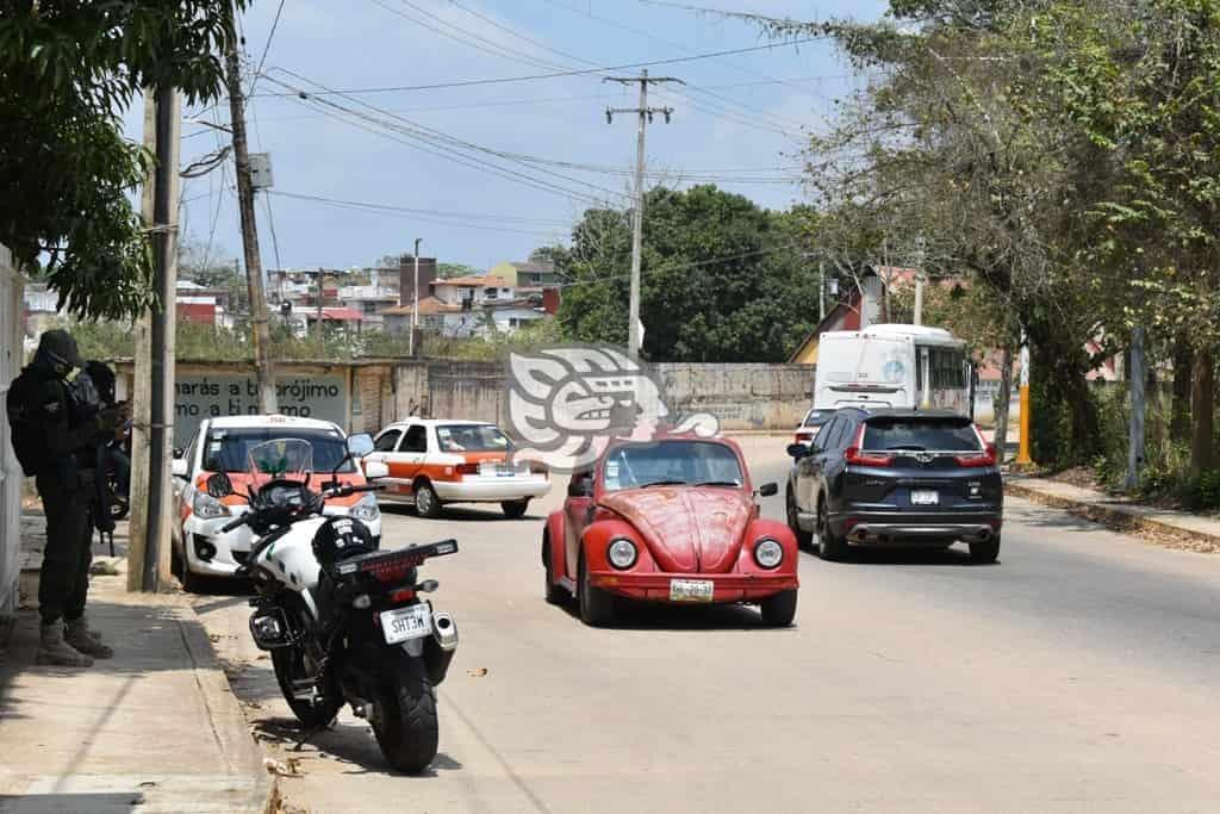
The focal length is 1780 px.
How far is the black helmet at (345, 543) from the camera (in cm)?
914.1
